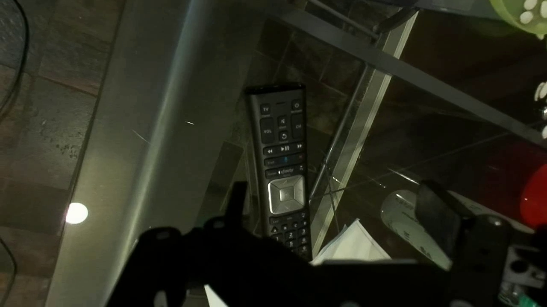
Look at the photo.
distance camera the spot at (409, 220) about 12.1 in
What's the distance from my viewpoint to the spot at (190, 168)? about 10.9 in
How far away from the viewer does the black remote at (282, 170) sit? about 10.5 in
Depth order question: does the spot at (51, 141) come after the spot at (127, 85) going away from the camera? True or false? true
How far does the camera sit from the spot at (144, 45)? about 9.4 in
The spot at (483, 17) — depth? about 13.1 in
